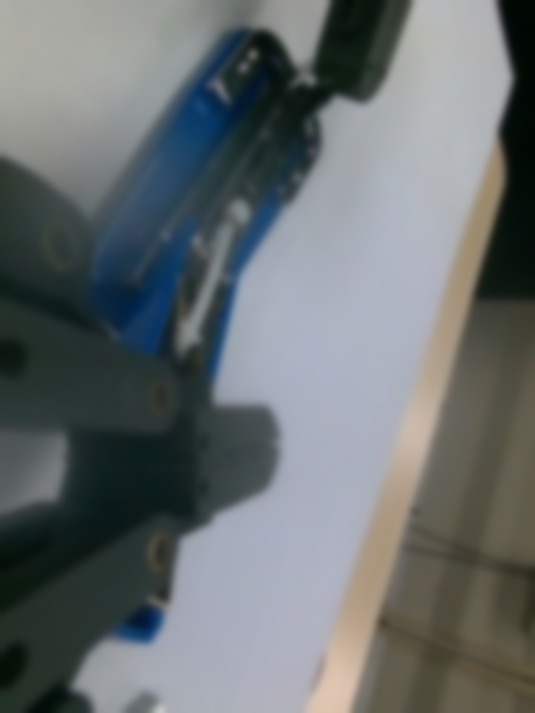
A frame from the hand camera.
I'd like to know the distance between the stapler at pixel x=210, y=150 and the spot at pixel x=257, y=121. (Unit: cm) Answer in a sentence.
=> The distance is about 2.2 cm.
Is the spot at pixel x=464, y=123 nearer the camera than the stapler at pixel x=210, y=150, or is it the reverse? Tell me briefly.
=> the stapler at pixel x=210, y=150
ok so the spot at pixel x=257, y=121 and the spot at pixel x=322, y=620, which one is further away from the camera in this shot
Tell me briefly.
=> the spot at pixel x=322, y=620
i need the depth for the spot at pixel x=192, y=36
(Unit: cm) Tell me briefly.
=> Somewhere near 18.7 cm.
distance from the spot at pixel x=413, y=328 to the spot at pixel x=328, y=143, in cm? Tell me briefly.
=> Roughly 13.5 cm in a straight line.
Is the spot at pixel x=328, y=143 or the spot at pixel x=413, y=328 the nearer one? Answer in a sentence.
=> The closer one is the spot at pixel x=328, y=143.
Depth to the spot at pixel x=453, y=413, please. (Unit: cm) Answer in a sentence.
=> It's 142.9 cm away.
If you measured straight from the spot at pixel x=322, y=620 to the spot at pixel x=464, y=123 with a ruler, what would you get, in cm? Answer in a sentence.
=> That's roughly 37.6 cm.
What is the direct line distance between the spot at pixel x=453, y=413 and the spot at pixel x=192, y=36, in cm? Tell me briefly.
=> About 140.1 cm.
